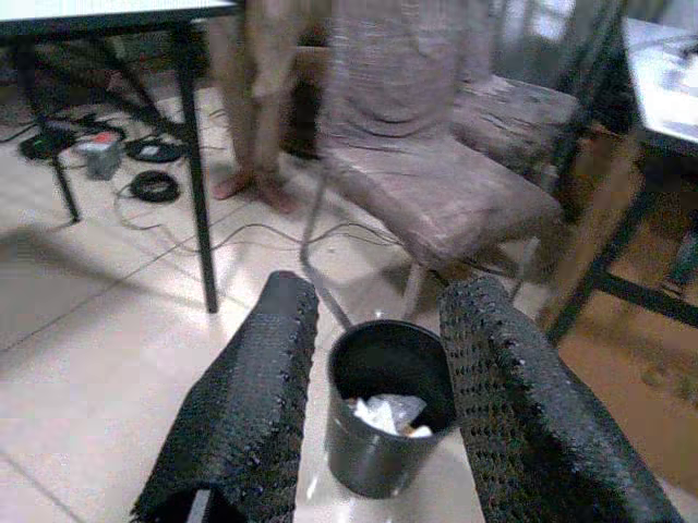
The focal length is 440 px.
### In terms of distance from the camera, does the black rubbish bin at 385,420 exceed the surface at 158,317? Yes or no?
No.

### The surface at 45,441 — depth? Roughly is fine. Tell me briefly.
Roughly 82 centimeters from the viewpoint.

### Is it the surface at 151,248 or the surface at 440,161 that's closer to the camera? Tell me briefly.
The surface at 440,161, I think.

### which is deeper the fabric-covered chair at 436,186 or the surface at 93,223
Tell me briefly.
Probably the surface at 93,223.

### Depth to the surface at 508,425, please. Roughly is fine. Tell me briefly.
I'd say 7 centimeters.

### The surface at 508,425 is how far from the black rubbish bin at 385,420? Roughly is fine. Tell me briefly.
roughly 83 centimeters

